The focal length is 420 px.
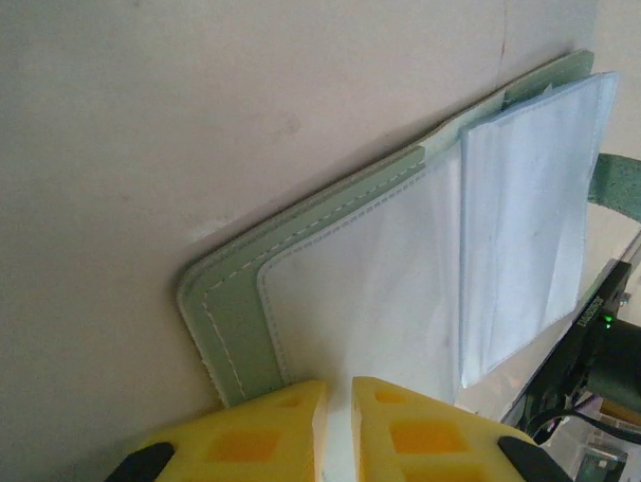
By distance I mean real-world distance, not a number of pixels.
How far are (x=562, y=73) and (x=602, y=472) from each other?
26.94 inches

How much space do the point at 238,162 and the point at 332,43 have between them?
0.026 m

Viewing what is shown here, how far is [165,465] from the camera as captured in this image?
5.8 centimetres

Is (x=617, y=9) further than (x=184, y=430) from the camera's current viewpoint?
Yes

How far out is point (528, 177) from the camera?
0.134m

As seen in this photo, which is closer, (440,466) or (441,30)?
(440,466)

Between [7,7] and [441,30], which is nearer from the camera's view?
[7,7]

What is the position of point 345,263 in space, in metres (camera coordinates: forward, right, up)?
(0.090, 0.005, -0.005)

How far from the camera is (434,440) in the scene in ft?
0.233

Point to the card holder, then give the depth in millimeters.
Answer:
(235, 338), 75 millimeters

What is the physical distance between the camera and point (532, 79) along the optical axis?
125 mm

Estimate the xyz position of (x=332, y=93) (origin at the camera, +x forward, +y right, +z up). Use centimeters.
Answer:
(7.4, 0.2, 2.6)

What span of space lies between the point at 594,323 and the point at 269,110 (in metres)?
0.342

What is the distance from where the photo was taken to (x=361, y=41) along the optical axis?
75mm

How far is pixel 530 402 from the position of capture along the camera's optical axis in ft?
0.864

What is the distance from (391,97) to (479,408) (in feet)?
0.567

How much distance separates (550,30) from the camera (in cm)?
12.7

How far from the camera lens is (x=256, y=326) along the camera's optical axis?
3.04 inches
